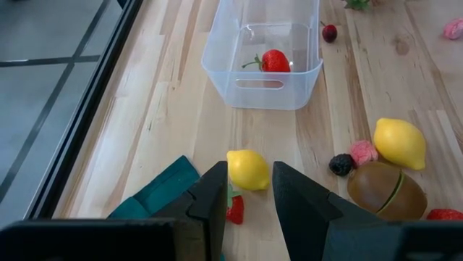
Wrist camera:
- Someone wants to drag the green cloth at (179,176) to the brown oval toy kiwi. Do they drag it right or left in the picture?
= right
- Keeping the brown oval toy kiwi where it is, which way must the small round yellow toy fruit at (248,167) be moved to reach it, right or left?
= right
